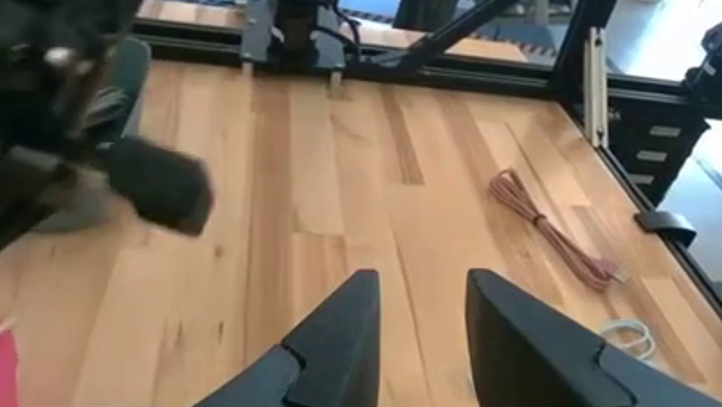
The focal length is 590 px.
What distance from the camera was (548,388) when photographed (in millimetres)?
69

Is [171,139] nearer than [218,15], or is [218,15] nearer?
[171,139]

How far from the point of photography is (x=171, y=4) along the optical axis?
80.5cm

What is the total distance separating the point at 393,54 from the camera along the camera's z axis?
74.5 cm

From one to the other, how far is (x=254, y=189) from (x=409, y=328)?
0.195m

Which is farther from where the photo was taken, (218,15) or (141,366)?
(218,15)

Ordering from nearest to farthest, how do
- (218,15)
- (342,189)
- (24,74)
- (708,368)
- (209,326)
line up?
(24,74), (209,326), (708,368), (342,189), (218,15)

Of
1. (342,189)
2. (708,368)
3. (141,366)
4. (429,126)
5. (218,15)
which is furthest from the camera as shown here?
(218,15)

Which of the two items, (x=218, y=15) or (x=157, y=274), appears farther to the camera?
(x=218, y=15)

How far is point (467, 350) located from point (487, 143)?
1.008 feet

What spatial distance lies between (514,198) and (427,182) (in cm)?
8.5

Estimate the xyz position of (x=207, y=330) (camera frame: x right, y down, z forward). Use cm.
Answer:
(-10.3, 8.5, 39.6)

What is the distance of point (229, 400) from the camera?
0.201ft

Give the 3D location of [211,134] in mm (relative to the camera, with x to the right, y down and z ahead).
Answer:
(-148, -69, 584)

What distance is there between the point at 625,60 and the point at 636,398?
354.1 centimetres

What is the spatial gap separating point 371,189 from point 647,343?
0.267m

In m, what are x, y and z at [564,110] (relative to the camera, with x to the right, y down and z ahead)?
(0.269, -0.122, 0.761)

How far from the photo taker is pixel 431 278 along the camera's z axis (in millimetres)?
470

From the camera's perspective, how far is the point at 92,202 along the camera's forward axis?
442 mm

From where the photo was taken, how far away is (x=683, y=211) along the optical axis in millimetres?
2169

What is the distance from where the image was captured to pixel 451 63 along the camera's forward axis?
2.539 ft

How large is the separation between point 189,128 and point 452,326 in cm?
33.0

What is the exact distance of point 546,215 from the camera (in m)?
0.564
